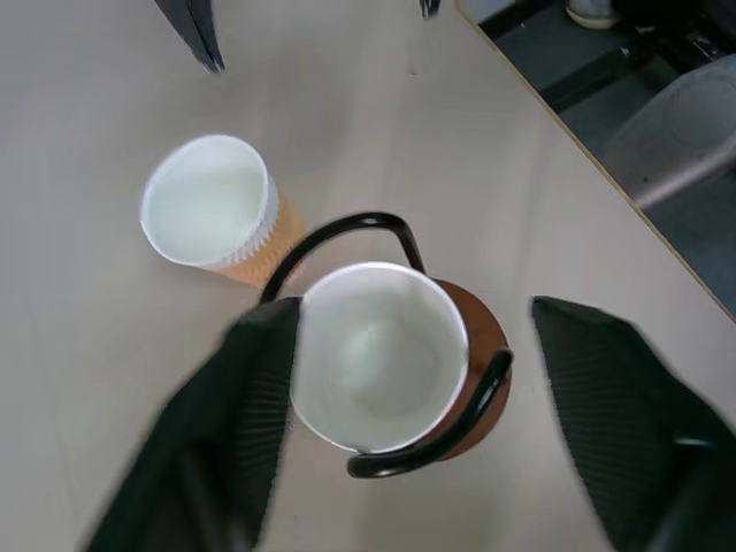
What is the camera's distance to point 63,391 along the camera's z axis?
31.1cm

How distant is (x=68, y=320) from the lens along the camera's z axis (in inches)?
12.82

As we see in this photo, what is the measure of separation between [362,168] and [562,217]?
0.429 ft

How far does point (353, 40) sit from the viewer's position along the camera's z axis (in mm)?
333

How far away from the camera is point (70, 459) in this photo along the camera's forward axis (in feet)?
0.974

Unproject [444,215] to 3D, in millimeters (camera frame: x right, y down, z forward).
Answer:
(47, -39, 285)

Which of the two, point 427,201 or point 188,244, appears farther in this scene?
point 427,201

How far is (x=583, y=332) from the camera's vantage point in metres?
0.082

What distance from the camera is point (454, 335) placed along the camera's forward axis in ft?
0.611

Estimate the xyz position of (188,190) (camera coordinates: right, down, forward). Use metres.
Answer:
(-0.096, -0.047, 0.239)

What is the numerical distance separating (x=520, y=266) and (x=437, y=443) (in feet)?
0.491

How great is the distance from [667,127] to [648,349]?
1.539 feet

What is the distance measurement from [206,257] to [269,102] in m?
0.164

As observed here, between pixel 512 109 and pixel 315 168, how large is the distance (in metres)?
0.136

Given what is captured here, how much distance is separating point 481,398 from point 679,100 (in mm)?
435

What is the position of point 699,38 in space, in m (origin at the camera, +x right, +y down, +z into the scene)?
(0.650, -0.472, 0.878)

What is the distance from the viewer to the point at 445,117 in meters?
0.302

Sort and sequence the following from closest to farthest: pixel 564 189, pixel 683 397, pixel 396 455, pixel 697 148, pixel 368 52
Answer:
pixel 683 397 < pixel 396 455 < pixel 564 189 < pixel 368 52 < pixel 697 148

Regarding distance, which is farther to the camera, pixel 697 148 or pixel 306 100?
pixel 697 148

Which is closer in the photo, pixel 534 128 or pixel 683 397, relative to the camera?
pixel 683 397

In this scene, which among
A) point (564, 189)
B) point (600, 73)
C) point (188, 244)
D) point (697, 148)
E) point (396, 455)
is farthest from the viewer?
point (600, 73)

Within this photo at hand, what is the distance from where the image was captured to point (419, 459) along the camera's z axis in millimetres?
146

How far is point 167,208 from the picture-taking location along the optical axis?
0.235m
